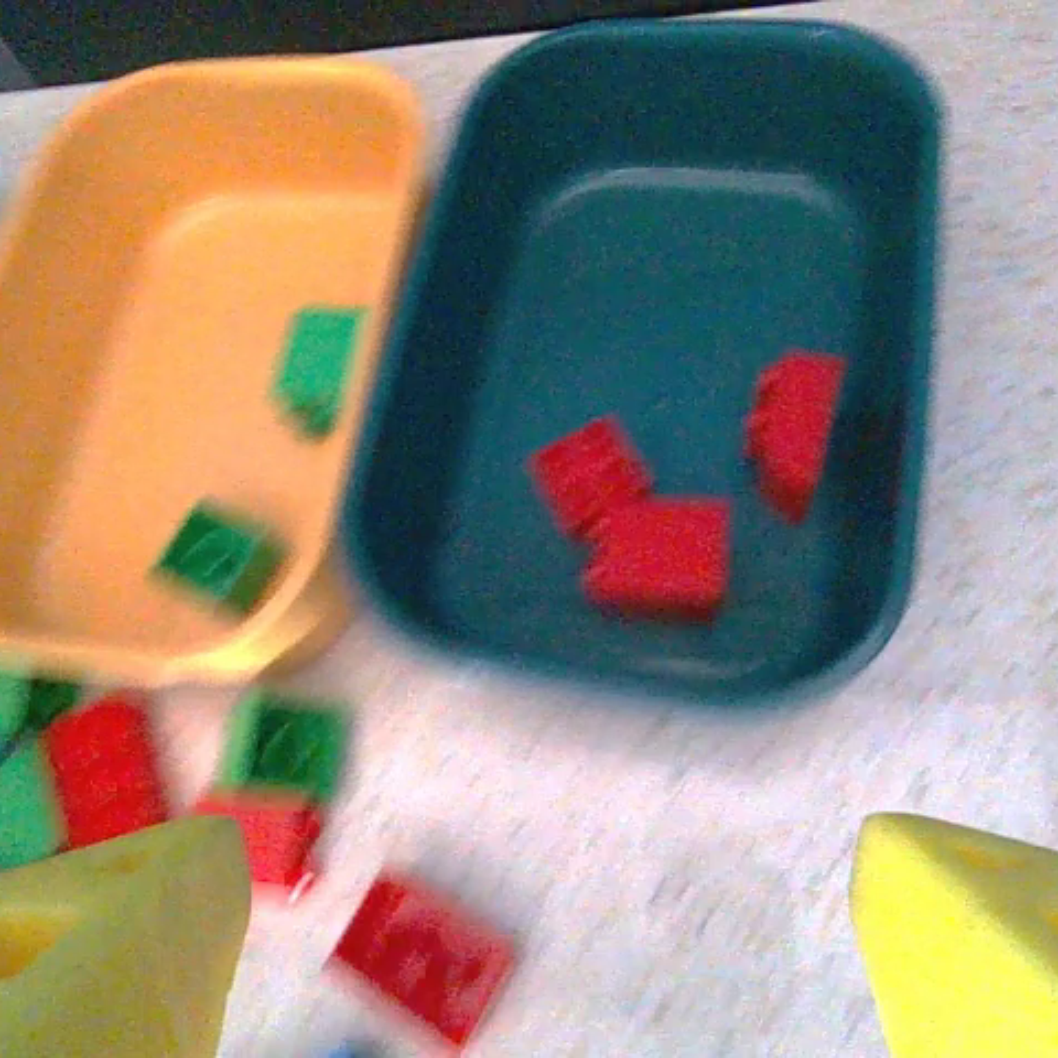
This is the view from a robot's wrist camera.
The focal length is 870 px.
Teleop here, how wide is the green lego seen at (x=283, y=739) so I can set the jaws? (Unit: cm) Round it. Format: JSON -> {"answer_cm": 4}
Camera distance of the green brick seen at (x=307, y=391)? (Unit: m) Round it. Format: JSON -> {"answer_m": 0.32}
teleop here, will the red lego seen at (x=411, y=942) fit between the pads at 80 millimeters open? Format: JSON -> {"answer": true}
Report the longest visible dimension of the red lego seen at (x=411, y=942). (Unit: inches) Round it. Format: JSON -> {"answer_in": 2}
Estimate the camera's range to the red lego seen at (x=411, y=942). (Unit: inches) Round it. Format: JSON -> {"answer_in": 10}
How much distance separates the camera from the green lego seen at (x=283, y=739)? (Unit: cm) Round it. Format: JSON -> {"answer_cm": 29}
